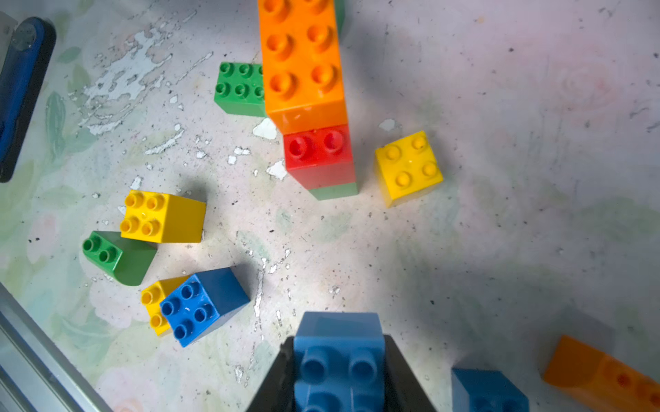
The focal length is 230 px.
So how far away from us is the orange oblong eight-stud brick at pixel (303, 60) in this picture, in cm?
That's 9.0 centimetres.

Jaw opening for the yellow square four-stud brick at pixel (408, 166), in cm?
Roughly 3.5 centimetres.

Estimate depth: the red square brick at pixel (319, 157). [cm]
Looks like 10.7 centimetres.

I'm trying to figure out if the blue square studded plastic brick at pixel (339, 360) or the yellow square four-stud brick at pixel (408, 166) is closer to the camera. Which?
The blue square studded plastic brick is closer to the camera.

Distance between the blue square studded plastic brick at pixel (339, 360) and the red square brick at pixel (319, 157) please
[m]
The distance is about 0.076 metres.

